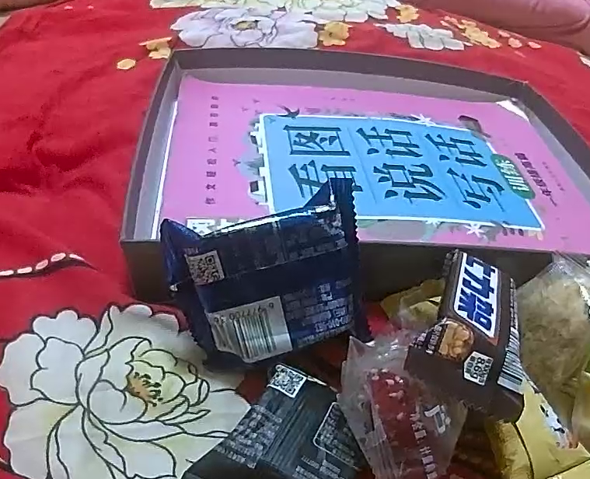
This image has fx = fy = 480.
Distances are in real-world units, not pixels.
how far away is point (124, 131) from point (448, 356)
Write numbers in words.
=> Twenty-five centimetres.
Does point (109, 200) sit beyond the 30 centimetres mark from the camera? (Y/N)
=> N.
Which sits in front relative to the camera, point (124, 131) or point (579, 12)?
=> Point (124, 131).
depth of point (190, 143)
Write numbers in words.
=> Thirty centimetres.
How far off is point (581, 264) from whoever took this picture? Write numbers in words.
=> Nineteen centimetres.
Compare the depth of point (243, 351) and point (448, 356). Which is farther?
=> Point (243, 351).
